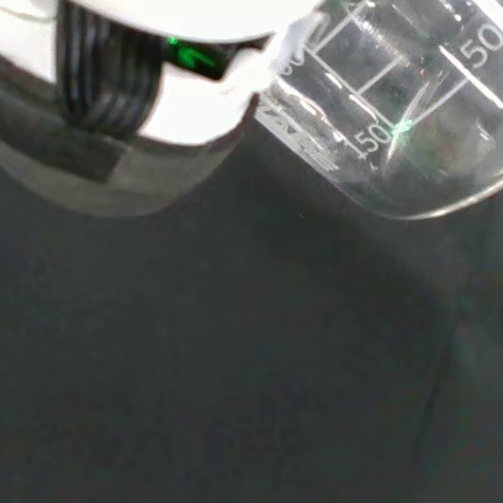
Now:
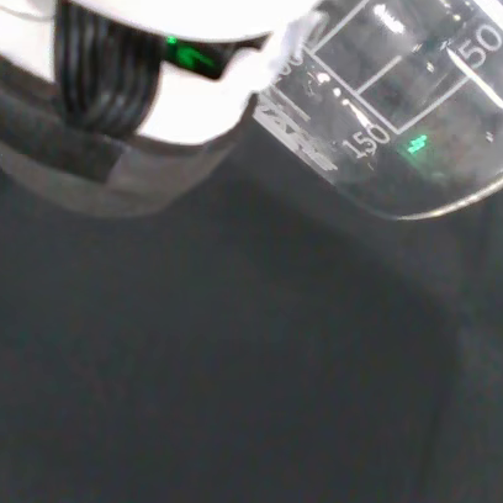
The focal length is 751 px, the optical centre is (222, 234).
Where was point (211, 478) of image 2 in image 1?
[210, 465]
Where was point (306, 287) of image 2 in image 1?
[310, 277]
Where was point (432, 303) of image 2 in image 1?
[433, 298]
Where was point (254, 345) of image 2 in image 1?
[257, 333]
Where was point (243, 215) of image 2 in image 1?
[251, 200]
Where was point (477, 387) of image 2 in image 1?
[474, 384]
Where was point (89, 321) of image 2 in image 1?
[93, 301]
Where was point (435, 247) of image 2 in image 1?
[439, 242]
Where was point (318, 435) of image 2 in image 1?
[317, 426]
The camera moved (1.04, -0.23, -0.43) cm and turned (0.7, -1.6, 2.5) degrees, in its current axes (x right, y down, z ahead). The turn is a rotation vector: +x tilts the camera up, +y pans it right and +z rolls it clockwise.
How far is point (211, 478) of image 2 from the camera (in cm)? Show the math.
In image 1: (210, 465)
Lens distortion: small
Without the rotation = (210, 465) rotated by (-0.7, 1.6, -2.5) degrees = (241, 475)
Disparity in x = 241 - 211 = 30 px
Pixels from centre = 241 - 222 = 19 px
Depth = (focal length · move right - pixels from centre · move ahead) / disparity = (751 · 1.04 - 19 · (-0.43)) / 30 = (781.04 - (-8.17)) / 30 = 789.21 / 30 = 26.3 cm
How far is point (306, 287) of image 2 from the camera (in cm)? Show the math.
In image 1: (310, 277)
Lens distortion: small
Without the rotation = (310, 277) rotated by (-0.7, 1.6, -2.5) degrees = (333, 282)
Disparity in x = 333 - 306 = 27 px
Pixels from centre = 333 - 222 = 111 px
Depth = (focal length · move right - pixels from centre · move ahead) / disparity = (751 · 1.04 - 111 · (-0.43)) / 27 = (781.04 - (-47.73)) / 27 = 828.77 / 27 = 30.7 cm
